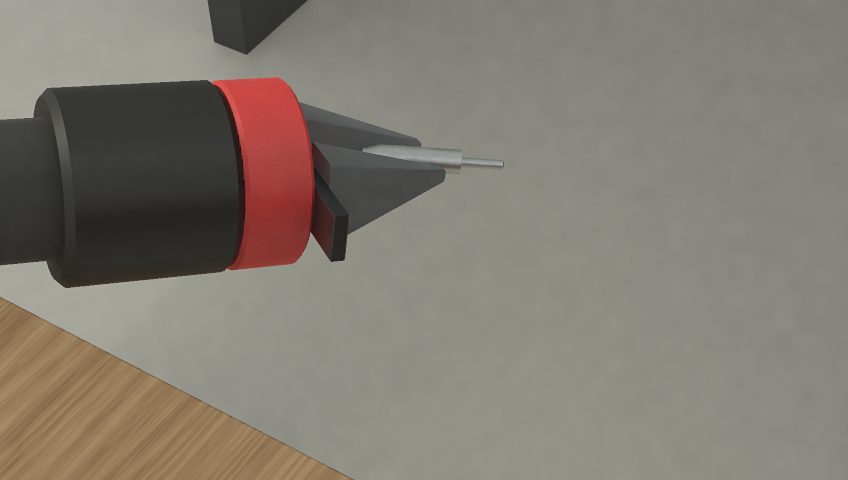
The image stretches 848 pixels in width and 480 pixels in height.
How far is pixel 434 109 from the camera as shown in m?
2.574

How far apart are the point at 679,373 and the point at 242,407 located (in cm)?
63.5

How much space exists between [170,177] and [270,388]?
1652mm

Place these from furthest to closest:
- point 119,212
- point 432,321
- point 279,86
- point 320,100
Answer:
point 320,100
point 432,321
point 279,86
point 119,212

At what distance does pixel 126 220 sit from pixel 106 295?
181.4 centimetres

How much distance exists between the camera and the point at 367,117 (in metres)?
2.563

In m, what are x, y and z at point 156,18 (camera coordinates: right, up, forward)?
(-0.504, 0.417, 2.777)

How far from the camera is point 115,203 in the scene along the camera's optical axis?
510 millimetres

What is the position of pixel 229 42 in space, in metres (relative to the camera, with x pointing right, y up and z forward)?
(-0.355, 0.360, 2.692)

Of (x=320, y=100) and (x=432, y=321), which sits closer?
(x=432, y=321)

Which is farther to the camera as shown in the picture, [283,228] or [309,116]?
[309,116]

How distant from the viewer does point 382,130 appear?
1.962 feet

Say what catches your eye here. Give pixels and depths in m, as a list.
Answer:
- plug [434,157]: 0.590 m

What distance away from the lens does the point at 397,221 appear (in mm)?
2382

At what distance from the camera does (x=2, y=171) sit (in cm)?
50.6

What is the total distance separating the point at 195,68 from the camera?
267.0 cm

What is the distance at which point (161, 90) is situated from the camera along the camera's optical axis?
1.755 feet

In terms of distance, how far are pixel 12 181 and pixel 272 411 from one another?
163.4 centimetres
